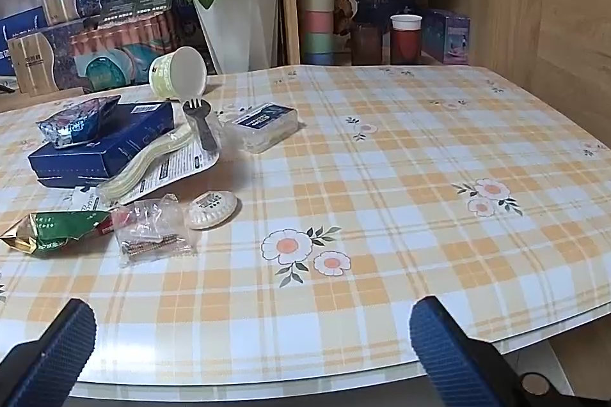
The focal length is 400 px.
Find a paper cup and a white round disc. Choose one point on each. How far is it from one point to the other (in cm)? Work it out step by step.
Paper cup: pixel (180, 72), depth ≈ 56.4 cm
White round disc: pixel (212, 209), depth ≈ 32.8 cm
Offset across the image ≈ 20.9 cm
Depth offset = 56.4 - 32.8 = 23.6 cm
Straight-line distance = √(offset across the image² + depth offset²) = √(20.9² + 23.6²) = 31.5 cm
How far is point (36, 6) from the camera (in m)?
0.953
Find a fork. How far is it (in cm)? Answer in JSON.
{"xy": [203, 126], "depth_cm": 37.6}
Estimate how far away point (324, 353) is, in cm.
22.6
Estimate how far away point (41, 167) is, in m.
0.386
